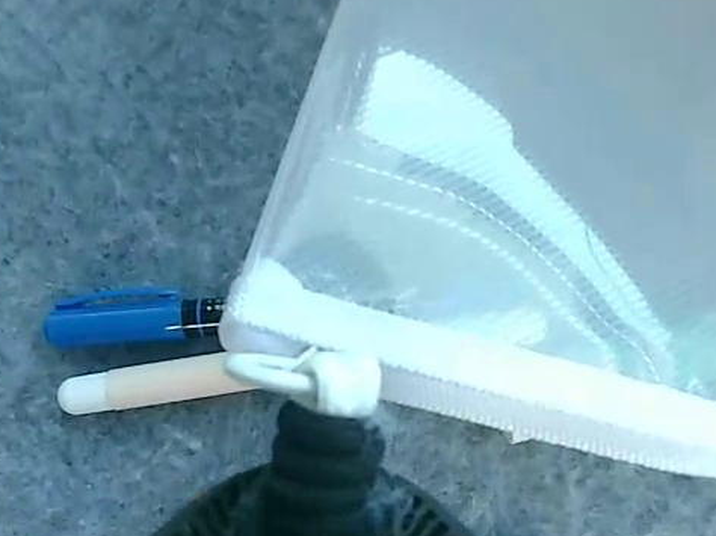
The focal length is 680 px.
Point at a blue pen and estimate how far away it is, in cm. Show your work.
Location: (129, 316)
Endpoints: (132, 288), (136, 343)
Size in the image = √((136 − 132)² + (343 − 288)²) = 55 px
Actual size ≈ 1.6 cm
Distance = focal length × actual size / size in the image = 680 × 1.6 / 55 = 19.8 cm
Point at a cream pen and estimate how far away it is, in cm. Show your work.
Location: (153, 390)
Endpoints: (152, 362), (158, 403)
Size in the image = √((158 − 152)² + (403 − 362)²) = 41 px
Actual size ≈ 1.2 cm
Distance = focal length × actual size / size in the image = 680 × 1.2 / 41 = 19.9 cm
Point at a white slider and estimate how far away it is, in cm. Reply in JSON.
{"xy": [345, 384], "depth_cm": 11.5}
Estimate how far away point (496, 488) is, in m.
0.20
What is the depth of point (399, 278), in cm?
18.6
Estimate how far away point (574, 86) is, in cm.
20.8
